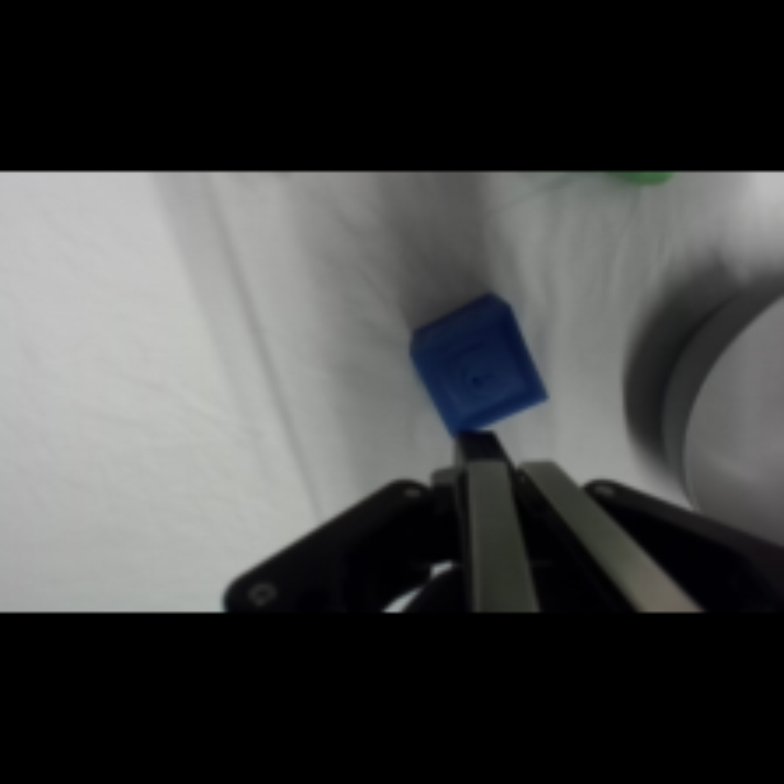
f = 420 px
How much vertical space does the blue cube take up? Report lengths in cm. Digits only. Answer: 5
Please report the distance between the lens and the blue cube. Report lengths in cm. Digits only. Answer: 22
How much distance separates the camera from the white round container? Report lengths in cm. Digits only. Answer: 26
